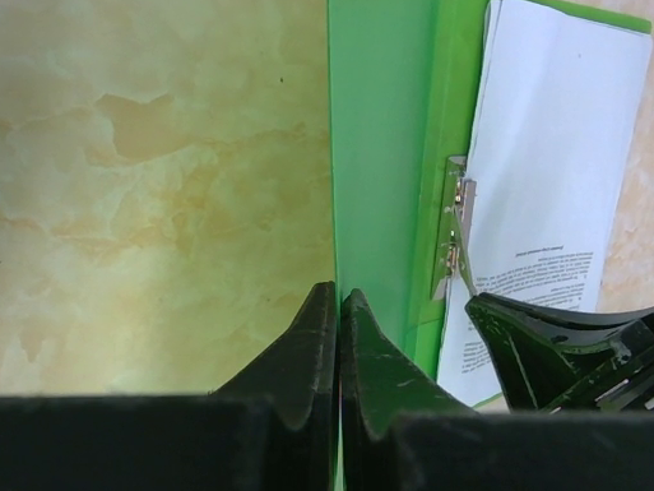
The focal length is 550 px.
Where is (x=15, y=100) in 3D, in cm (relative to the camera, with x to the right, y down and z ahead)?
(-11.6, -5.4, 20.5)

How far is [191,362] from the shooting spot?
284mm

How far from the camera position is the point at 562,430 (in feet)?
0.106

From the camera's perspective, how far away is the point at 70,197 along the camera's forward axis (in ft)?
0.744

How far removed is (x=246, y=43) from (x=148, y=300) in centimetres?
12.8

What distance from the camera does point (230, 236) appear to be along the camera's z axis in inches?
10.87

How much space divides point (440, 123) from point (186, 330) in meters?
0.193

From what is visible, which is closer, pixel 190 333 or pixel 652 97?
pixel 190 333

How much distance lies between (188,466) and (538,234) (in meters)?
0.443

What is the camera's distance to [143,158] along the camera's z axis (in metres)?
0.240

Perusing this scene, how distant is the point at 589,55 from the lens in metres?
0.411

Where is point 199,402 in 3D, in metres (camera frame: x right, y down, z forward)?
(-0.008, 0.010, 0.034)

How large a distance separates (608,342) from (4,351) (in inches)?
10.39

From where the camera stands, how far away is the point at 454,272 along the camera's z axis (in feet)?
1.262

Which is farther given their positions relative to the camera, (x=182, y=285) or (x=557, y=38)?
(x=557, y=38)

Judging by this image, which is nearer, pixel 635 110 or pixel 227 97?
pixel 227 97

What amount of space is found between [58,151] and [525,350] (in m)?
0.253

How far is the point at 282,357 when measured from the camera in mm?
96

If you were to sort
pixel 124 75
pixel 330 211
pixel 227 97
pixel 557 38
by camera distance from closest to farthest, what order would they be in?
1. pixel 124 75
2. pixel 227 97
3. pixel 330 211
4. pixel 557 38

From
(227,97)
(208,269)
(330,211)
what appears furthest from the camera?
(330,211)

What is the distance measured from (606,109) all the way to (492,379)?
9.48 inches

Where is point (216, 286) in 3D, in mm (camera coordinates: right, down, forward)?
(-56, 20, 280)

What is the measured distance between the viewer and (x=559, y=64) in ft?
1.280
